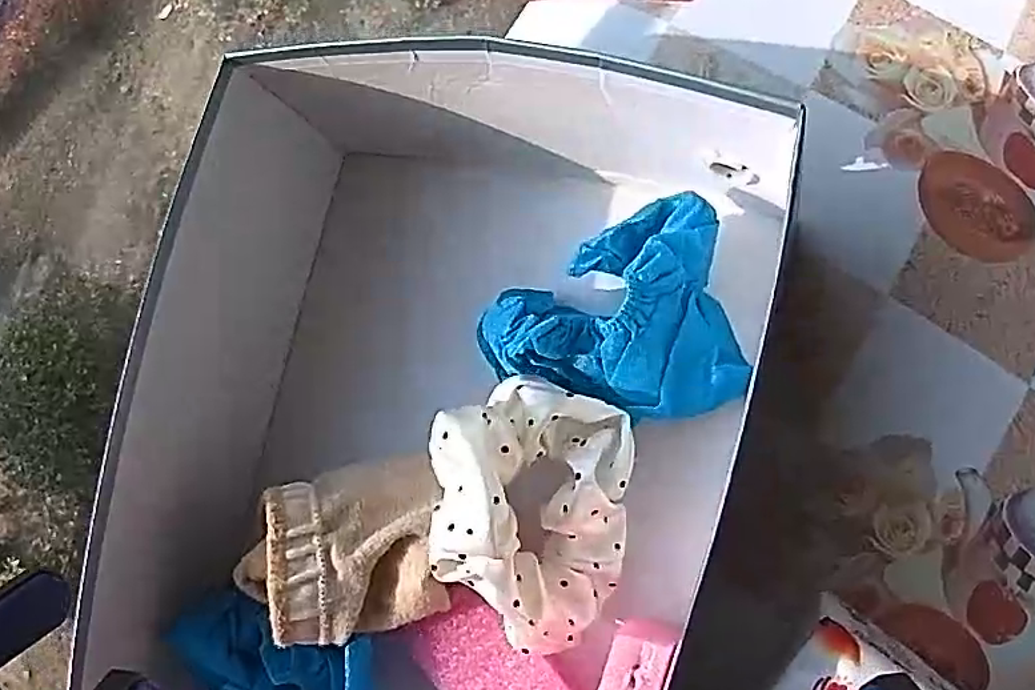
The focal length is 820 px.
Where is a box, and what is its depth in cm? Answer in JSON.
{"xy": [361, 195], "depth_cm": 35.2}
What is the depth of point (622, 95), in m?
0.241
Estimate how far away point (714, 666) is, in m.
0.299
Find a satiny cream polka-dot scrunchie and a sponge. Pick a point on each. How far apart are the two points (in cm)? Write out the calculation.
Satiny cream polka-dot scrunchie: at (546, 598), depth ≈ 28.1 cm
Sponge: at (634, 676), depth ≈ 26.2 cm
Offset across the image ≈ 3.7 cm
Depth offset = 28.1 - 26.2 = 1.9 cm
Distance = √(offset across the image² + depth offset²) = √(3.7² + 1.9²) = 4.2 cm
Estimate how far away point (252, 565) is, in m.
0.293
